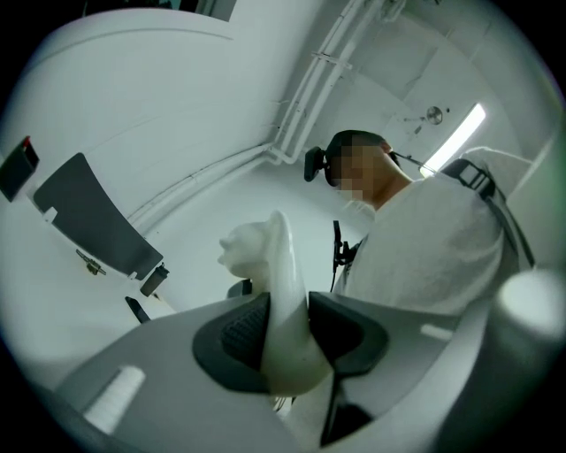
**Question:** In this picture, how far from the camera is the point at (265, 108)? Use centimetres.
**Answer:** 111.2

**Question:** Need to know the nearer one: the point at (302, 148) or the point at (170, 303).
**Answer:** point at (170, 303)

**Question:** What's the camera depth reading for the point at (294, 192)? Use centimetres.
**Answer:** 171.4

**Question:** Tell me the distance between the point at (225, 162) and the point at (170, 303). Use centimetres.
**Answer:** 126.4

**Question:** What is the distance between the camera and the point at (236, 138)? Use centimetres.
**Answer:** 111.3

